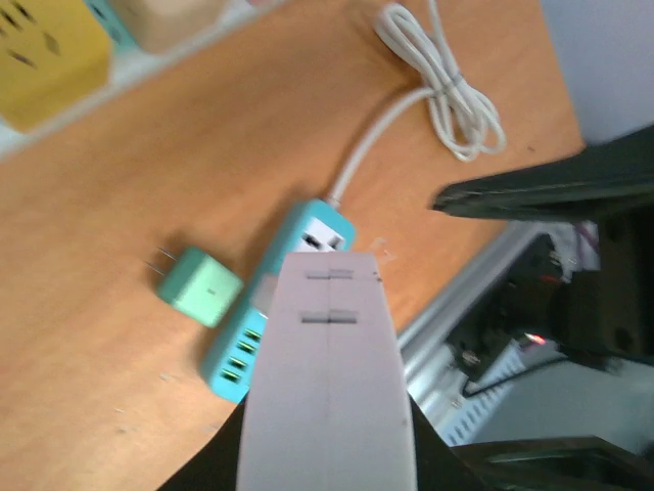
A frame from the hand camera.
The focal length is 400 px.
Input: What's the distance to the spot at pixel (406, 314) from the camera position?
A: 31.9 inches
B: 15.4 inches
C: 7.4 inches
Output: B
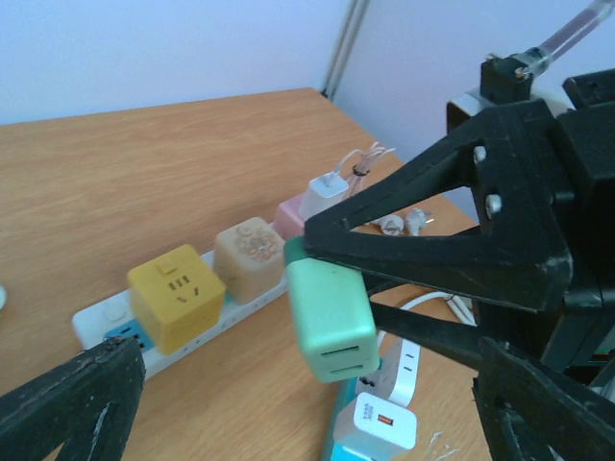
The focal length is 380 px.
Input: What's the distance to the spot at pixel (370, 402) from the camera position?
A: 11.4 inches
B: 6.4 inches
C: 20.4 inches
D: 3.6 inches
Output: A
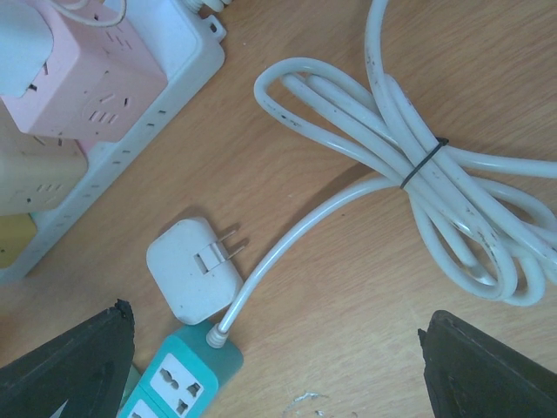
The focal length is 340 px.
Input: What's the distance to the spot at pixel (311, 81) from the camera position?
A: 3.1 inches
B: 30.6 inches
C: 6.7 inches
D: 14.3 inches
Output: C
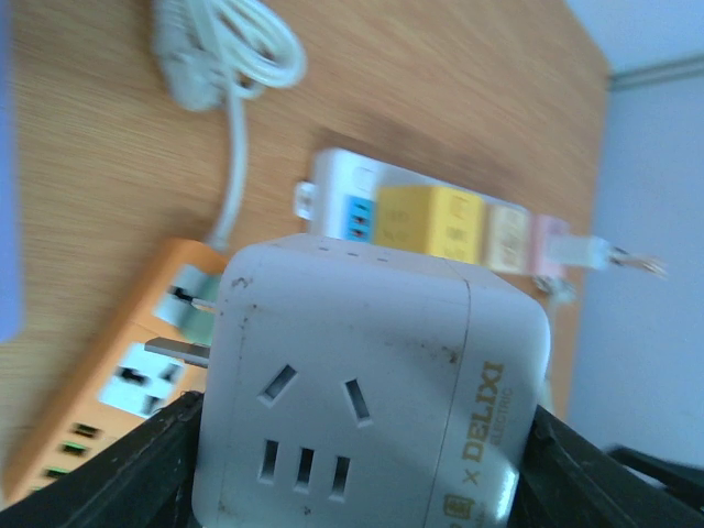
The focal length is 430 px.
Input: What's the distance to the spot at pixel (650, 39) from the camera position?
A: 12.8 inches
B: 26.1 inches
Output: B
